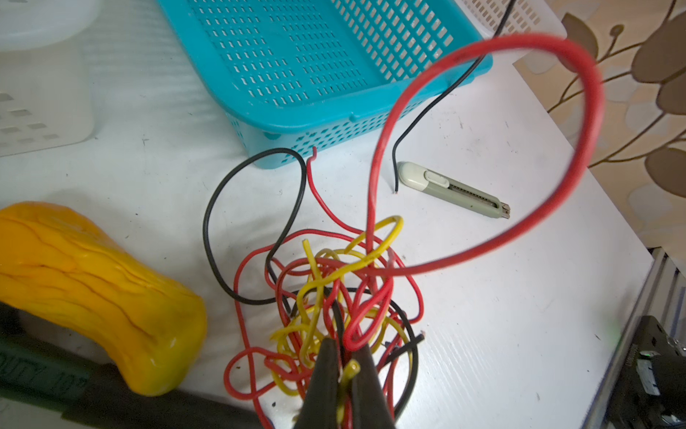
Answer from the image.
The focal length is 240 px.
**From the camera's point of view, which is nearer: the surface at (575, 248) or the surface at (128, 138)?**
the surface at (128, 138)

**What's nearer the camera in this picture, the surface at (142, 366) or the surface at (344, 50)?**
the surface at (142, 366)

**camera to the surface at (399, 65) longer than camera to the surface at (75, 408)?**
yes

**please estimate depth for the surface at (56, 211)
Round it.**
13 centimetres

